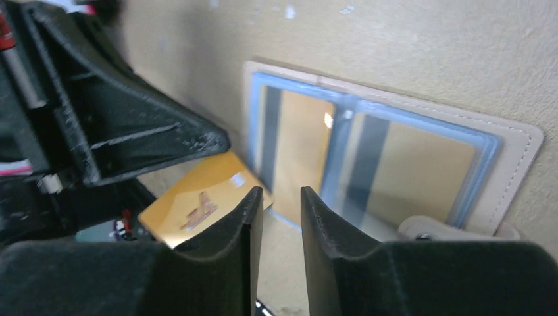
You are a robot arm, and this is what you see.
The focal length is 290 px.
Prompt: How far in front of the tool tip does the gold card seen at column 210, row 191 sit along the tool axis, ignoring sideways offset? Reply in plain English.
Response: The forward distance from the fingertips along the approach axis to the gold card seen at column 210, row 191 is 27 mm.

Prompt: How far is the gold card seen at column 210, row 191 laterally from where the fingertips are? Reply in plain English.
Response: I need to move sideways to line up with the gold card seen at column 210, row 191, and the move is 50 mm to the left.

